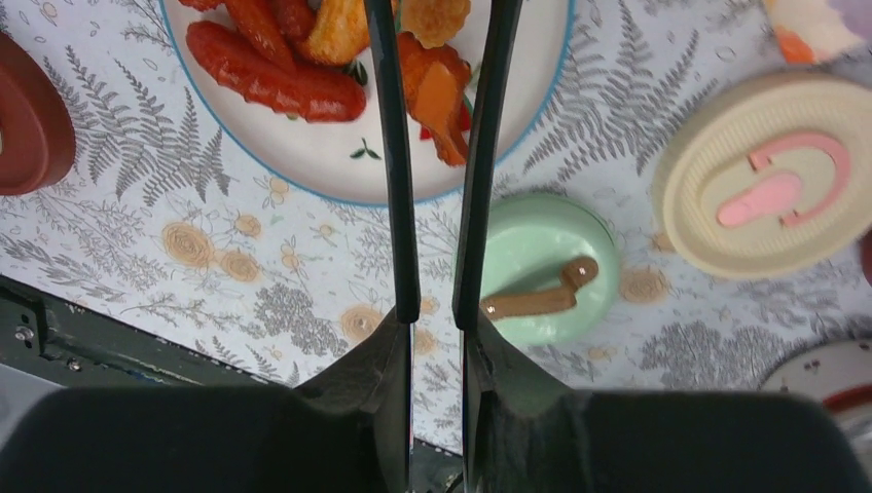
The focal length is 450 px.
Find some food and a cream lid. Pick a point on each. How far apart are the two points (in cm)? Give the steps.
Food: at (313, 92), depth: about 22.6 cm
Cream lid: at (761, 189), depth: about 23.9 cm
Gap across the image: about 24.3 cm
Depth gap = 23.9 - 22.6 = 1.3 cm
Straight-line distance = sqrt(gap across the image^2 + depth gap^2) = sqrt(24.3^2 + 1.3^2) = 24.3 cm
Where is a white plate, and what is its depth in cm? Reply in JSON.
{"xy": [303, 151], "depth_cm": 26.8}
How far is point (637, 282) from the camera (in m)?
0.30
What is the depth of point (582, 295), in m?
0.28
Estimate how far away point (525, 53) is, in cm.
22.5
